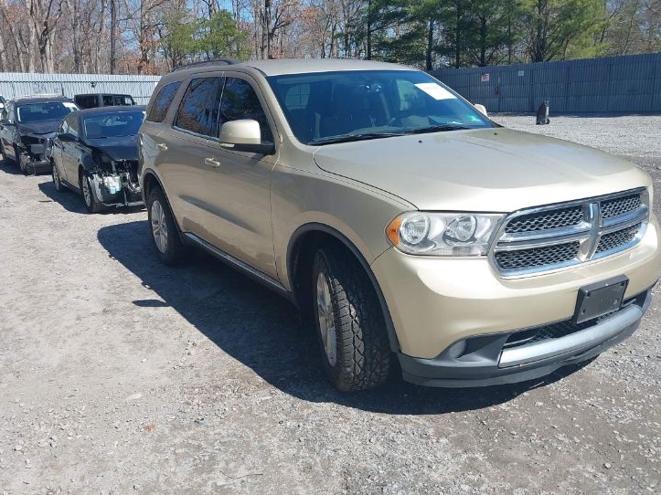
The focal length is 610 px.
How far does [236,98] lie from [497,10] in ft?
133

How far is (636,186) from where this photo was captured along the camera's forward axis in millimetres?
3457

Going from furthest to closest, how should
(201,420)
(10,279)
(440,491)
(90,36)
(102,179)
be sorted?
1. (90,36)
2. (102,179)
3. (10,279)
4. (201,420)
5. (440,491)

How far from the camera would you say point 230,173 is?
14.9ft

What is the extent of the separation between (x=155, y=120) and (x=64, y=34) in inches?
2064

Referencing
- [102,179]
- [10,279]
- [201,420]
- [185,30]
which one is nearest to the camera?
[201,420]

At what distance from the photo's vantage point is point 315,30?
5392 centimetres

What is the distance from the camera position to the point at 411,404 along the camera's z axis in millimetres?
3570

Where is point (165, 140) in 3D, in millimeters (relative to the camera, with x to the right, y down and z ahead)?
(-1599, -1038, 5843)

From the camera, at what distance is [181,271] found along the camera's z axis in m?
6.30

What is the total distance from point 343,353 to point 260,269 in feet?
4.22

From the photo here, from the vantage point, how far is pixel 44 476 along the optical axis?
119 inches

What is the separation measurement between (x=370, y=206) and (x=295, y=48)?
54.6 metres

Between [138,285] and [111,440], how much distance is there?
282 centimetres

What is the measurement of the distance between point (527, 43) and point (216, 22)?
69.1 ft

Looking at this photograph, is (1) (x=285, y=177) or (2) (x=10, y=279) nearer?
(1) (x=285, y=177)

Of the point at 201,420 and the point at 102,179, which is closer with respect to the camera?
the point at 201,420

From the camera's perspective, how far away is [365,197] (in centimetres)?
317

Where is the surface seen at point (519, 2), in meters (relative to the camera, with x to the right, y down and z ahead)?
(11.70, -15.20, 37.94)

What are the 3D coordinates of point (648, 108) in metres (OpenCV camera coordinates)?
(13.75, -6.03, 26.69)

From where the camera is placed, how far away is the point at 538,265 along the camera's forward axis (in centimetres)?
305

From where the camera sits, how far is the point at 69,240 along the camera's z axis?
7.88 meters

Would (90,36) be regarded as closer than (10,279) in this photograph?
No
